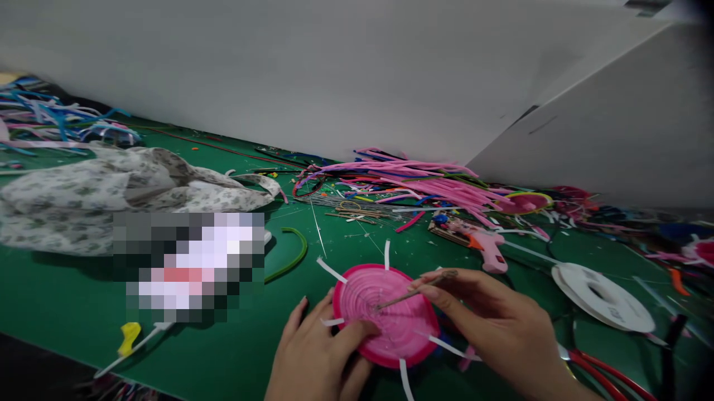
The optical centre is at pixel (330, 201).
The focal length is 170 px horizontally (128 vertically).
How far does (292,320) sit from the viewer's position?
7.86 inches

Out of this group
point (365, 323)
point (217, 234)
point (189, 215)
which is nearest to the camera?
point (365, 323)

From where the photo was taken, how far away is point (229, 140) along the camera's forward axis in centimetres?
58.0

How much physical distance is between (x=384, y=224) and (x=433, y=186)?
0.210 meters

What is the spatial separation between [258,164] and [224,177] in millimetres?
156

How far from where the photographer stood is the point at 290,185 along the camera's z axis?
0.427 m

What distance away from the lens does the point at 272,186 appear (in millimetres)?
363

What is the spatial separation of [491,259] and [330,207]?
30.1 centimetres

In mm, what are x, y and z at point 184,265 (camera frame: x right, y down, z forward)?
(-176, 102, 210)

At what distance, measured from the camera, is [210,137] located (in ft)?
1.881

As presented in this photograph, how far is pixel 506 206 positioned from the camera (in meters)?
0.452

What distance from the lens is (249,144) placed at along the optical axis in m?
0.578

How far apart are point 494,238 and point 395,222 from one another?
176 millimetres

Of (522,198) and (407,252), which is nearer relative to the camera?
(407,252)

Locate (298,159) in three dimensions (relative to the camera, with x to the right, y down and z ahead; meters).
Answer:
(-0.097, -0.174, 0.536)

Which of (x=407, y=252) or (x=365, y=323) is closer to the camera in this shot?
(x=365, y=323)

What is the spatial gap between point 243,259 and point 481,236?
413 millimetres

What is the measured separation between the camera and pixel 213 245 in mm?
227

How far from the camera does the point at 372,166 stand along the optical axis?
0.469m

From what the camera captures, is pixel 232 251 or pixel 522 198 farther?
pixel 522 198

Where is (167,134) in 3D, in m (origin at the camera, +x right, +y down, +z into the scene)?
(-0.510, -0.279, 0.544)

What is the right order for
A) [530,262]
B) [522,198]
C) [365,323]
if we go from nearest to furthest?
[365,323] < [530,262] < [522,198]

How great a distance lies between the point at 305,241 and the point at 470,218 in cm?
40.0
